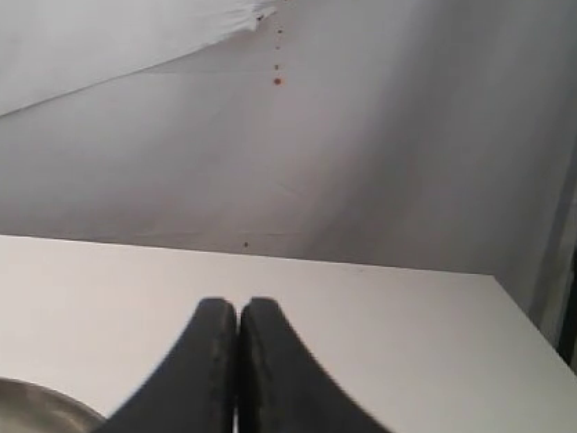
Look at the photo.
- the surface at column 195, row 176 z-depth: 0.986 m
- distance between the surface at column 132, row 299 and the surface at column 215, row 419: 0.536 m
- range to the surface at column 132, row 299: 0.594 m
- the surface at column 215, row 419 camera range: 0.077 m
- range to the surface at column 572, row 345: 1.072 m
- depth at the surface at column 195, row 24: 0.900 m
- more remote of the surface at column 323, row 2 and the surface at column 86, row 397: the surface at column 323, row 2
